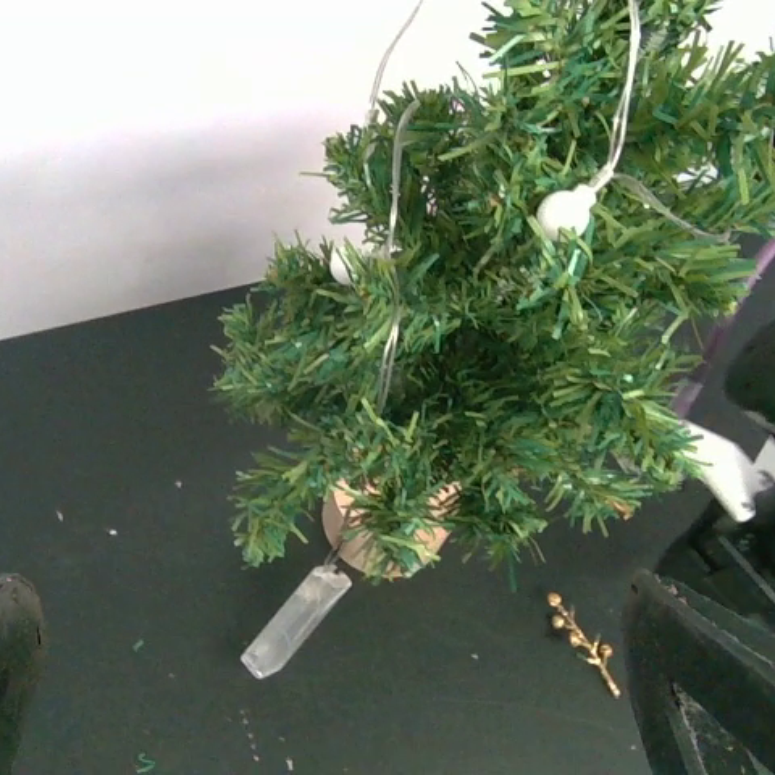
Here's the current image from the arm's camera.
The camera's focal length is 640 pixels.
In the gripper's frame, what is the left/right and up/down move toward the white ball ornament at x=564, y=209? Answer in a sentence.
Lining the jaws up with the white ball ornament at x=564, y=209 requires a translation of 68 millimeters right and 39 millimeters up.
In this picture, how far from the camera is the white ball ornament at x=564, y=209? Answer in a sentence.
The depth at the white ball ornament at x=564, y=209 is 191 millimeters.
